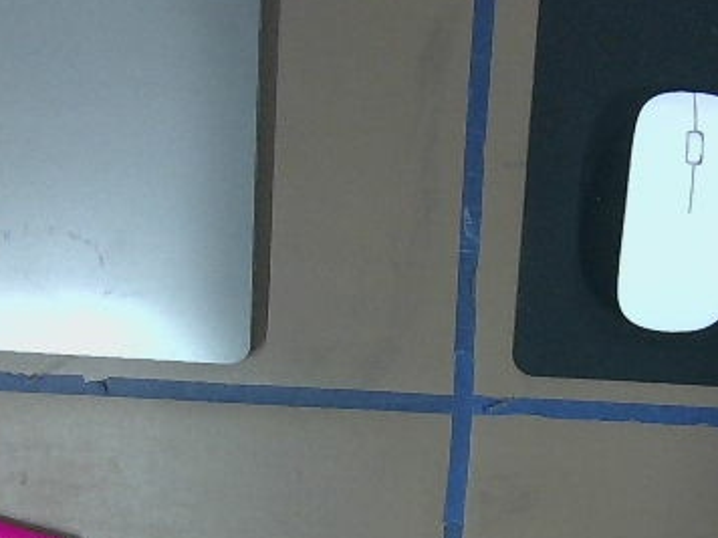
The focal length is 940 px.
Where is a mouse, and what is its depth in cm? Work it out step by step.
Position in the image: (690, 144)
Opposite edges: (673, 331), (700, 90)
Span in the image = sqrt((700 - 673)^2 + (331 - 90)^2) = 243 px
True span: about 11.3 cm
Distance from the camera = focal length * true span / span in the image = 940 * 11.3 / 243 = 43.7 cm
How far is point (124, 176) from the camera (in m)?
0.448
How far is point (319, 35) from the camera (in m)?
0.445
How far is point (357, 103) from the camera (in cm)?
45.0
